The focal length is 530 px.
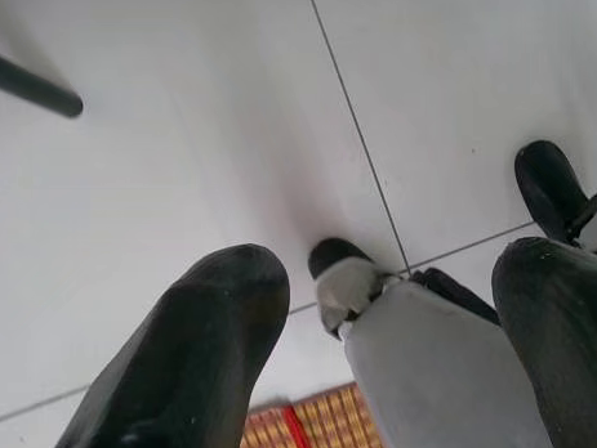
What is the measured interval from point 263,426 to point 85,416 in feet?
2.117

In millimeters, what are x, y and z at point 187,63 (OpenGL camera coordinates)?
(-133, 196, -657)

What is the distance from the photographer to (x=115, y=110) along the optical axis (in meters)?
0.656

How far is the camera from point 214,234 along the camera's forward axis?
0.656 meters

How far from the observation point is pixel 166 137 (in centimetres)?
65.6

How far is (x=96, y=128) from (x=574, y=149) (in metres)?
0.593

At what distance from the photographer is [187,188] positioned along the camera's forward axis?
2.151 feet

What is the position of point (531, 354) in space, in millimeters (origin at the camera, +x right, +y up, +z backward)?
(39, -22, -84)

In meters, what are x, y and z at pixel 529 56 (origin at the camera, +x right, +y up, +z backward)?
(0.292, 0.213, -0.644)

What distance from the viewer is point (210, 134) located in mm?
658

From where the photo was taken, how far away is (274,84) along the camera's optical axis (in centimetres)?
65.6

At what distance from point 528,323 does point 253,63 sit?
0.618 metres

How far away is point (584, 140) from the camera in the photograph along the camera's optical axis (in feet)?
2.099

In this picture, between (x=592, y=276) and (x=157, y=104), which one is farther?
(x=157, y=104)

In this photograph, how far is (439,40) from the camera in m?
0.649

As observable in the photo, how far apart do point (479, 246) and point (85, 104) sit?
0.516 m

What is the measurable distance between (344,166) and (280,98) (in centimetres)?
11.5

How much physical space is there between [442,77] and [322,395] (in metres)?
0.429

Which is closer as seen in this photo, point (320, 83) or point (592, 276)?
point (592, 276)

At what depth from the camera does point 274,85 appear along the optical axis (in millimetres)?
656
